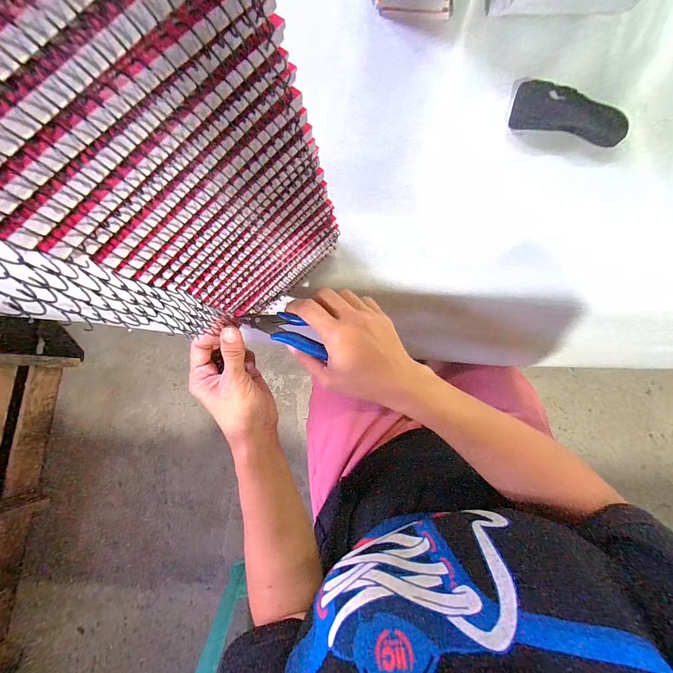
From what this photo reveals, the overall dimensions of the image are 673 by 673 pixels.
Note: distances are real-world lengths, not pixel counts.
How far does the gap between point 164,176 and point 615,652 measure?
0.31 metres

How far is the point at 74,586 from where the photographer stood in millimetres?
1042

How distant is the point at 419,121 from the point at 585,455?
1226 millimetres

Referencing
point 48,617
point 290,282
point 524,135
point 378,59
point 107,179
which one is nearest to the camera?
point 107,179

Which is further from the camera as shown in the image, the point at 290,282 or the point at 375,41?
the point at 375,41

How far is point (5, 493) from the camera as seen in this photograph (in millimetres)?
978

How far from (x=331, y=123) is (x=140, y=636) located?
60.51 inches

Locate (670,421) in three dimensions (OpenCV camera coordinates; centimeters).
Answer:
(114.9, 29.1, 106.0)

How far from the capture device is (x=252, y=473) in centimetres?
28.8

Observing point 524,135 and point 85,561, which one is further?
point 85,561

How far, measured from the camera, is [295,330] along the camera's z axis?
28.4 cm

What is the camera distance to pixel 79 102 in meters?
0.09

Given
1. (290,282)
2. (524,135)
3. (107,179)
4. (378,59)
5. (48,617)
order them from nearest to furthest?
(107,179)
(290,282)
(524,135)
(378,59)
(48,617)

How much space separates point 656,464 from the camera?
3.413 ft

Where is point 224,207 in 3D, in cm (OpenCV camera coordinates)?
(-6.2, -7.2, 17.2)

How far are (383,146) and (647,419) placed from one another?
4.391 ft

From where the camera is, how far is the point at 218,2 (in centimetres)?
9.9

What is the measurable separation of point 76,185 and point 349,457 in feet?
1.32

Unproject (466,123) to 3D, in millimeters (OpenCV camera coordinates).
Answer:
(151, -247, 358)

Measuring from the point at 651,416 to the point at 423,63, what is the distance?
1341mm

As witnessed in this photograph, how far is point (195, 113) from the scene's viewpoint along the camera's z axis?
0.403 feet

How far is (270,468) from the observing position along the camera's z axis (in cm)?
29.5

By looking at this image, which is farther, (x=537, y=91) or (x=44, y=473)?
(x=44, y=473)
